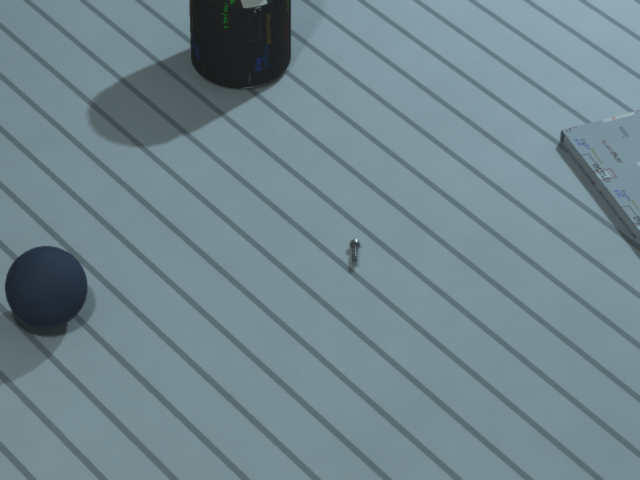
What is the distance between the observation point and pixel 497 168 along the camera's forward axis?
5.570ft

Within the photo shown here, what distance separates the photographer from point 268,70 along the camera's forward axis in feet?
5.76

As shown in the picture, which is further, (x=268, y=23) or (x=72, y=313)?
(x=268, y=23)

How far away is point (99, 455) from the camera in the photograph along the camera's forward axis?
147.3cm

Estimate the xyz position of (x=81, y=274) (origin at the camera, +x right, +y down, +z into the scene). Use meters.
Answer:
(-0.164, 0.024, 1.542)

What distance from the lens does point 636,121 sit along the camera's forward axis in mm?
1722

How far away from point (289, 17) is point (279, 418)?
0.39 m

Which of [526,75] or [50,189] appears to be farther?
[526,75]

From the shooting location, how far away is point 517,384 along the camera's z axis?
152.7 centimetres

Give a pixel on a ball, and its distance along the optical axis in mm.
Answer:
[46,287], 1523 mm

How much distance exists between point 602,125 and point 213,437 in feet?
1.41

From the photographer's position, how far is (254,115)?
174.1cm

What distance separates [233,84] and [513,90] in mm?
221

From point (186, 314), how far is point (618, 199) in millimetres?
334

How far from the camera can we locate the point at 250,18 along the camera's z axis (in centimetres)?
171.5

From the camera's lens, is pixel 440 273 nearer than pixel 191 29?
Yes

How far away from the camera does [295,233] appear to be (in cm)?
163.9

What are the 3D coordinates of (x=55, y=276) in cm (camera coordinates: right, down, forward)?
(-18.0, 2.5, 152.6)
